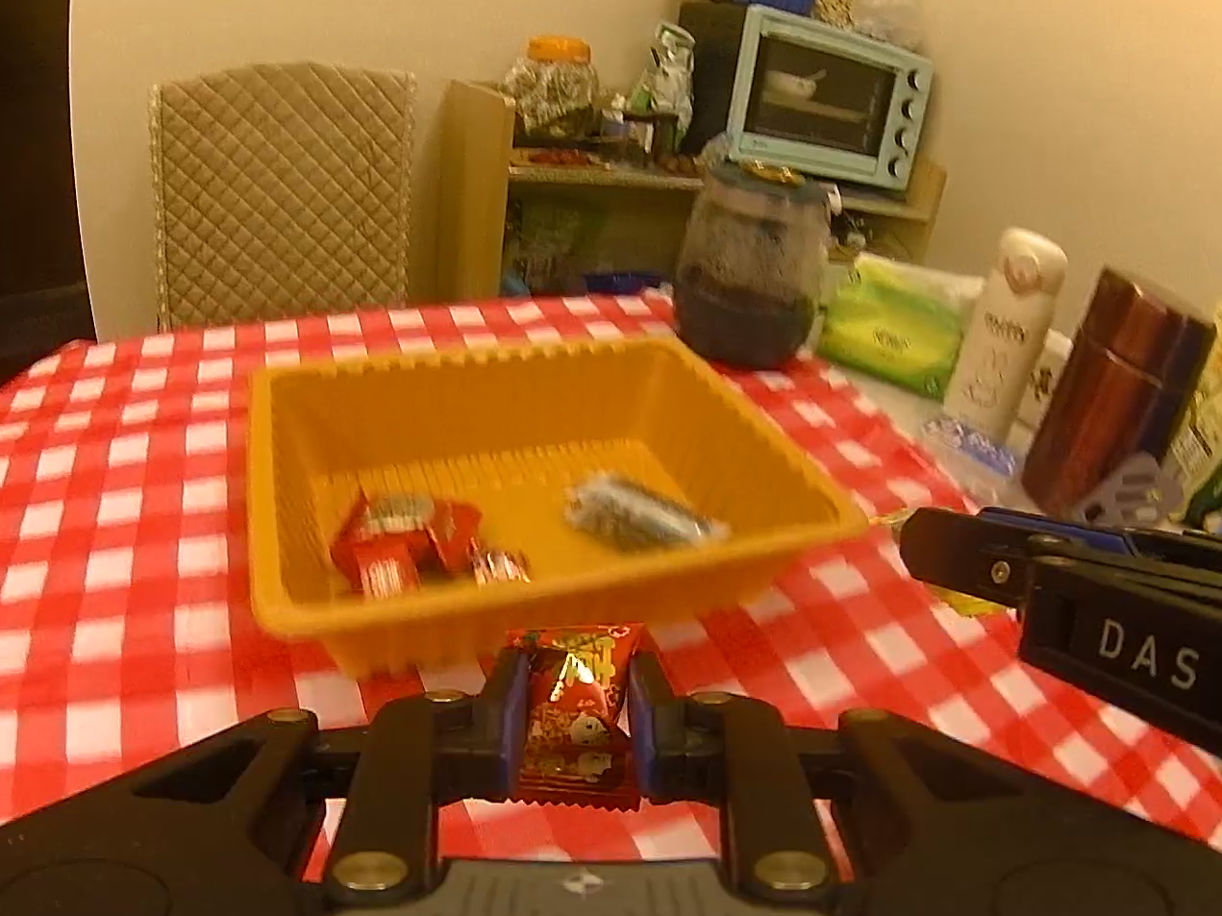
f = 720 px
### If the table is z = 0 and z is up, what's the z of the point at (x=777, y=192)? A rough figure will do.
0.15 m

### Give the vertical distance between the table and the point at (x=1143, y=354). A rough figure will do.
0.15 m

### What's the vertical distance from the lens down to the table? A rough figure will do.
0.25 m

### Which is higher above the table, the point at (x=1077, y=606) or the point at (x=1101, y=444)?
the point at (x=1077, y=606)

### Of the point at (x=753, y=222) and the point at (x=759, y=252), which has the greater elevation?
the point at (x=753, y=222)

